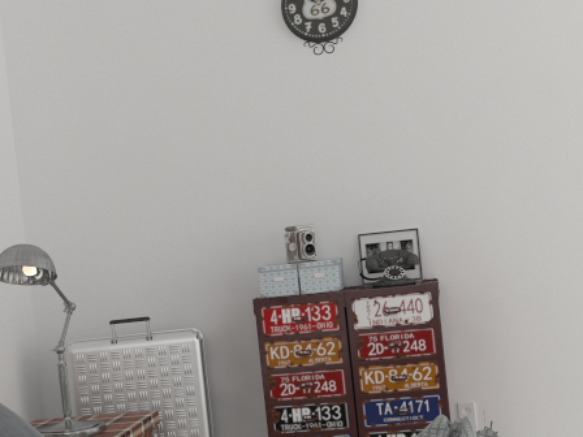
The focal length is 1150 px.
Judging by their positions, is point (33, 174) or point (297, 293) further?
point (33, 174)

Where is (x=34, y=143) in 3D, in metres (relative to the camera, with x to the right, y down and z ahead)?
(-1.17, -0.34, 5.20)

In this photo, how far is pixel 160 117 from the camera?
5.12m

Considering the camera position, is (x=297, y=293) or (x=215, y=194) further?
(x=215, y=194)

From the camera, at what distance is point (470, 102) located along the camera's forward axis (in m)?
4.95

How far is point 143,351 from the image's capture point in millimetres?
4841

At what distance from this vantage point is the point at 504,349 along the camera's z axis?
16.2ft

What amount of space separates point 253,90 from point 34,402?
66.9 inches

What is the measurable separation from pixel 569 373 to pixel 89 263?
7.01 feet

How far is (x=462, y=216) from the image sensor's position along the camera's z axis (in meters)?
4.96

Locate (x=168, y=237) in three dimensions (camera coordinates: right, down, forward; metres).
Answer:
(-0.55, 0.08, 5.12)

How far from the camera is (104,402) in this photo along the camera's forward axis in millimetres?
4830

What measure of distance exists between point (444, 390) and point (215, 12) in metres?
1.90

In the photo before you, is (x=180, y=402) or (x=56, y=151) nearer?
(x=180, y=402)

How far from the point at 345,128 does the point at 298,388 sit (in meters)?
1.14

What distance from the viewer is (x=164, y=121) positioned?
512cm

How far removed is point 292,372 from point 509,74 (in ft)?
5.03

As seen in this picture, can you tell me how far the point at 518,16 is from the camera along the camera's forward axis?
16.2 feet

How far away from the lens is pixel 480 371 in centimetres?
495

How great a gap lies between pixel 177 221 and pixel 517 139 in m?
1.49

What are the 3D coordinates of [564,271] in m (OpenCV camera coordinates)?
(1.13, 0.22, 4.90)
